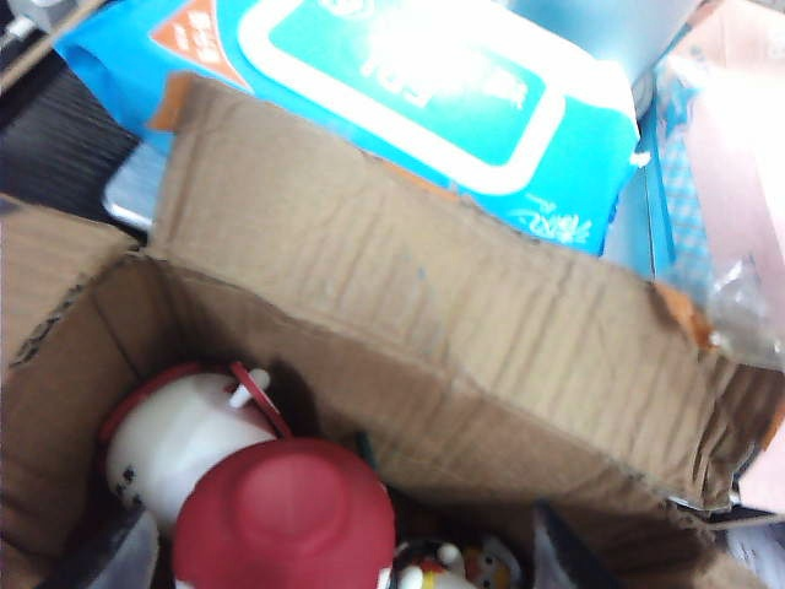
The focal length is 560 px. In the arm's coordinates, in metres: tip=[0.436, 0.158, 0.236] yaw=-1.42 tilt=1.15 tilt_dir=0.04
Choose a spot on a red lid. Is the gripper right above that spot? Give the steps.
Red lid: pixel (292, 514)
Where the gripper would land: (306, 568)
Gap right in the picture ≈ -0.006 m
Gap up in the picture ≈ 0.013 m
Picture right, in the arm's axes = (cos(yaw), sin(yaw)) = (cos(-1.42), sin(-1.42)) = (0.150, -0.989)
Picture up, in the arm's axes = (-sin(yaw), cos(yaw)) = (0.989, 0.150)
Move = gap right × picture right + gap up × picture up = -0.006 × (0.150, -0.989) + 0.013 × (0.989, 0.150) = (0.012, 0.008) m
Target = tip + move = (0.436, 0.158) + (0.012, 0.008) = (0.448, 0.166) m
Distance to move = √(0.012² + 0.008²) = 0.014 m
Lined up (within 0.02 m)? 0.014 < 0.02, so yes
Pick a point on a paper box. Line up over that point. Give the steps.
Paper box: pixel (510, 371)
Where the gripper would land: (306, 568)
Gap right in the picture ≈ 0.054 m
Gap up in the picture ≈ 0.055 m
Picture right, in the arm's axes = (cos(yaw), sin(yaw)) = (cos(-1.42), sin(-1.42)) = (0.150, -0.989)
Picture up, in the arm's axes = (-sin(yaw), cos(yaw)) = (0.989, 0.150)
Move = gap right × picture right + gap up × picture up = 0.054 × (0.150, -0.989) + 0.055 × (0.989, 0.150) = (0.062, -0.045) m
Target = tip + move = (0.436, 0.158) + (0.062, -0.045) = (0.498, 0.113) m
Distance to move = √(0.062² + (-0.045)²) = 0.077 m
Lined up before the move (within 0.02 m)? 0.077 ≥ 0.02, so no
